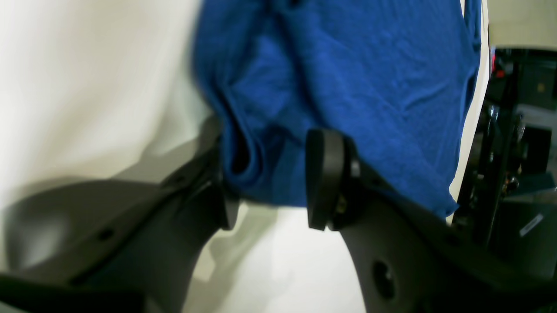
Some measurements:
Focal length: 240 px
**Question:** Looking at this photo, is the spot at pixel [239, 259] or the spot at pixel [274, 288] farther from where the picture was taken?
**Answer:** the spot at pixel [274, 288]

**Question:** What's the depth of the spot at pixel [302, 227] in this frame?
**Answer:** about 6.3in

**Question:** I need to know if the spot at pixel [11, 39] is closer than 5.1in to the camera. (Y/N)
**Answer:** Y

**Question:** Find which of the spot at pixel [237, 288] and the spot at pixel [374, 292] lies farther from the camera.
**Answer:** the spot at pixel [237, 288]

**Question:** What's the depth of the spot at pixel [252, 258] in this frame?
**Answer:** about 5.2in

